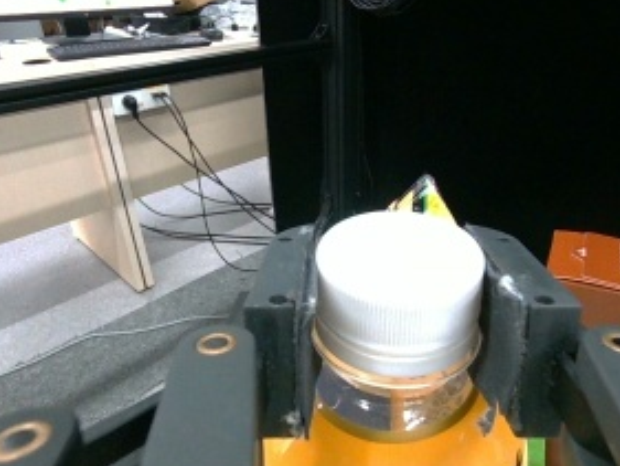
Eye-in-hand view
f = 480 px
How far does the orange-juice plastic bottle near x=396, y=330 lie from the point of view of this shot in m? Digits only.
0.08
From the camera's viewpoint, is the surface at x=614, y=34 closer in than the surface at x=283, y=157? Answer yes or no.
yes
What is the depth value of the surface at x=298, y=206 in m? Digits only.
1.48
which of the surface at x=173, y=160 and the surface at x=601, y=350 does the camera see from farther away
surface at x=173, y=160
Depth of the surface at x=296, y=56 from the viewer in m? Digits only.
1.16
distance from camera to the surface at x=250, y=237 in m? Digits only.
1.94
